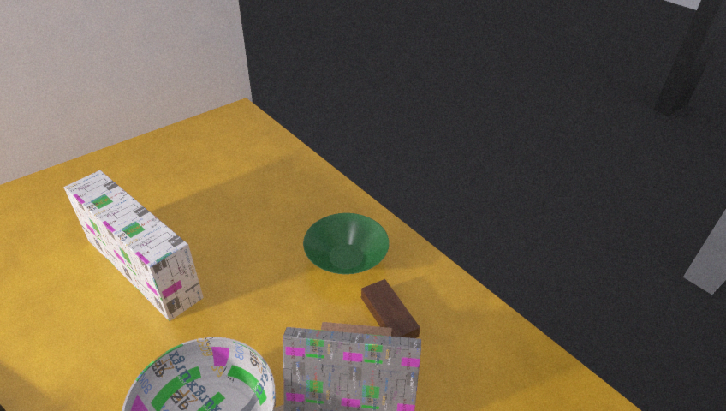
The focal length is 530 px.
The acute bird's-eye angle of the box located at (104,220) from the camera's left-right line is 42 deg.
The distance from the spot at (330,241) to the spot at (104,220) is 27.8 cm.
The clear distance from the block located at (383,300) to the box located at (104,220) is 19.4 cm.
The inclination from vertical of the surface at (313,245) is 49 deg.
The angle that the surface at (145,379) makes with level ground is 85 deg.
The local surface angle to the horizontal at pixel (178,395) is 40 deg.
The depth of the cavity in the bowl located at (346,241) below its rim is 2.8 cm.
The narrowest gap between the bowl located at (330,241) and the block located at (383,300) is 1.8 cm.
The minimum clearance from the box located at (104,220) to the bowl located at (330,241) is 13.2 cm.
